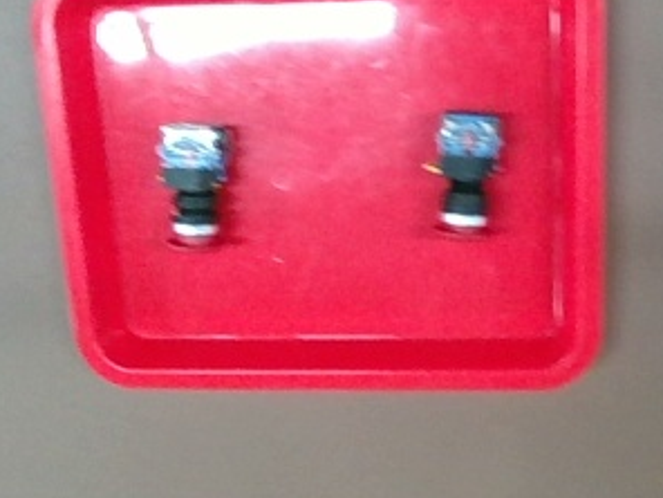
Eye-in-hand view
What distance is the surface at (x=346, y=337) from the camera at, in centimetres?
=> Approximately 57.4 centimetres
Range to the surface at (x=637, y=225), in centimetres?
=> Approximately 51.9 centimetres
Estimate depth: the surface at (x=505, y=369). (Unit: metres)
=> Approximately 0.529 metres
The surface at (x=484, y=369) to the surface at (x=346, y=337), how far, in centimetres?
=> Approximately 9.6 centimetres
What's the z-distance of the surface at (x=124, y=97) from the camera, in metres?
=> Approximately 0.563 metres
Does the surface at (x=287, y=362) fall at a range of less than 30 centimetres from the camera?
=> No
